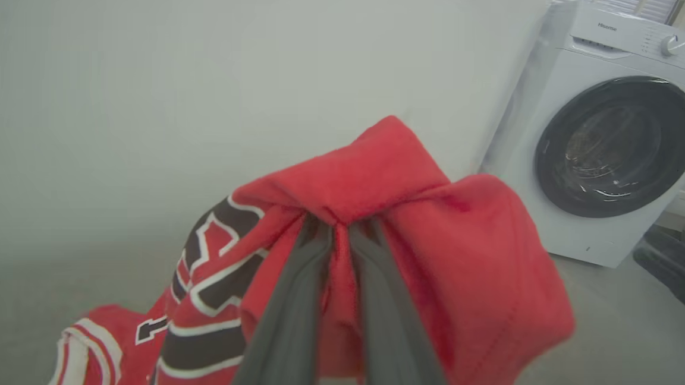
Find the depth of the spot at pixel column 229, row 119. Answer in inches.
20.6 inches
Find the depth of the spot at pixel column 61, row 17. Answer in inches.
13.9 inches
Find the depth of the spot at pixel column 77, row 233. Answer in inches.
19.0 inches
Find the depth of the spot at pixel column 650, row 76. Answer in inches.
22.9 inches
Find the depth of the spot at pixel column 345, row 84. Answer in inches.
24.0 inches
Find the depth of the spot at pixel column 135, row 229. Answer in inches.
20.9 inches
